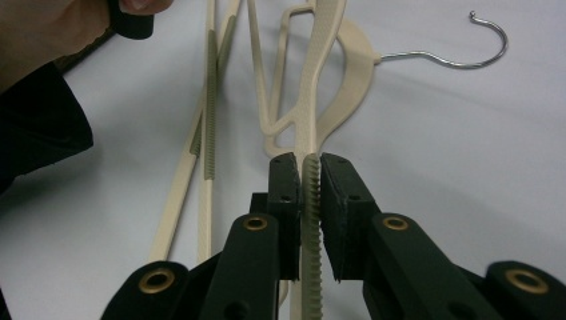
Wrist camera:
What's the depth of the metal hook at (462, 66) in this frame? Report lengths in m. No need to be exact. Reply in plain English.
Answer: The metal hook at (462, 66) has a depth from the camera of 0.18 m.
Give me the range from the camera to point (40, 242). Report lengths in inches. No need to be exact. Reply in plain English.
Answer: In camera coordinates, point (40, 242) has a depth of 8 in.
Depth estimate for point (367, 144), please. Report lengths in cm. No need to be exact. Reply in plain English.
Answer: Point (367, 144) sits 17 cm from the camera.
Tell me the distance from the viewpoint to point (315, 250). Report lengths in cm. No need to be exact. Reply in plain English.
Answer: The z-distance from the camera to point (315, 250) is 9 cm.
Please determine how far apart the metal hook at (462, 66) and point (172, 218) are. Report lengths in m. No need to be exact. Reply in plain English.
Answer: Measured in 3D, the distance from the metal hook at (462, 66) to point (172, 218) is 0.20 m.
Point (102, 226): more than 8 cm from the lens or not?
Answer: yep
